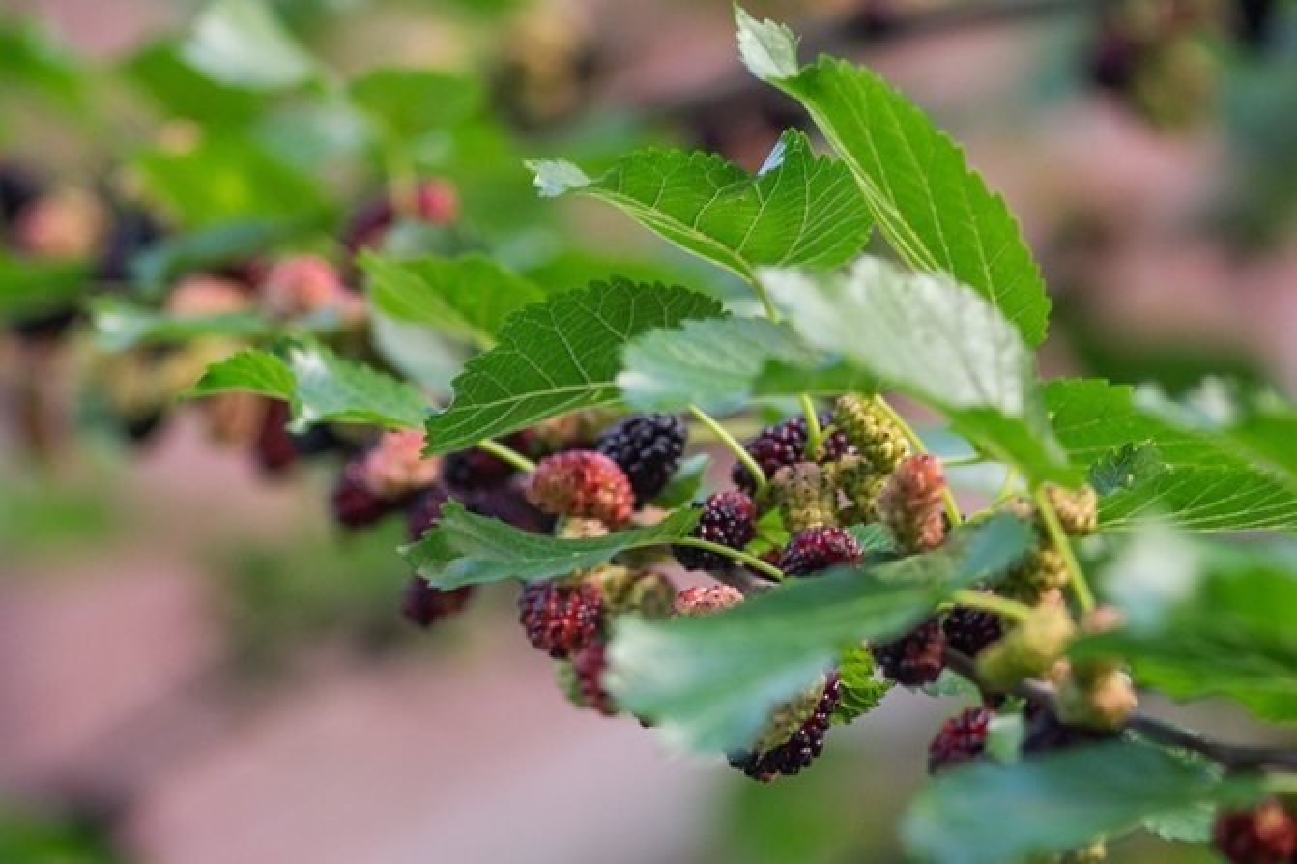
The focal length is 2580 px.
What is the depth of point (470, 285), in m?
0.546
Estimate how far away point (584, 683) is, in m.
0.458
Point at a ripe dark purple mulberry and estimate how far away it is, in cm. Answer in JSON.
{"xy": [785, 449], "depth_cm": 48.1}
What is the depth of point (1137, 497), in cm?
42.9
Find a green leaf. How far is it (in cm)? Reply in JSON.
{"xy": [785, 636], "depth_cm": 36.9}
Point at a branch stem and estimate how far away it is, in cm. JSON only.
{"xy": [1064, 549], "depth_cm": 40.5}
